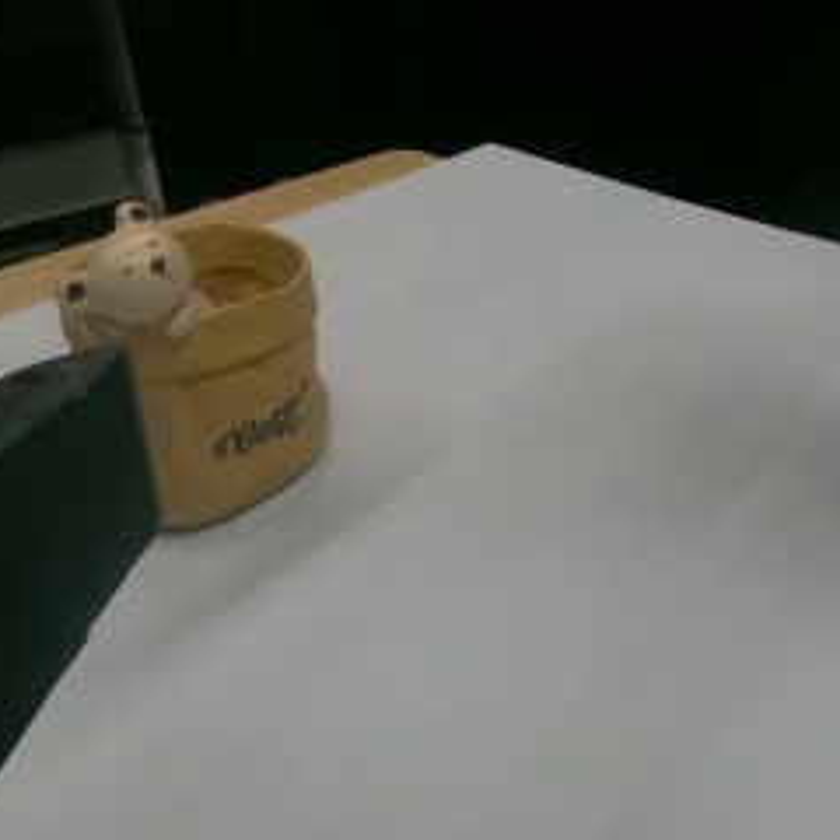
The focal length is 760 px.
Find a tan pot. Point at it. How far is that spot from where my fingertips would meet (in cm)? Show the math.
Where the fingertips would meet: at (528, 388), depth ≈ 10.8 cm
Tan pot: at (232, 393), depth ≈ 23.5 cm
Ahead = object depth - fingertip depth = 23.5 - 10.8 = 12.7 cm
Right of the fingertips ≈ -8.6 cm
Down from the fingertips ≈ -0.4 cm
Distance = √(ahead² + right² + down²) = √(12.7² + (-8.6)² + (-0.4)²) = 15.3 cm
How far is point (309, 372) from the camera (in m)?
0.26
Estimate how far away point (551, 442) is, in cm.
30.6
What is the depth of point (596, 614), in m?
0.24
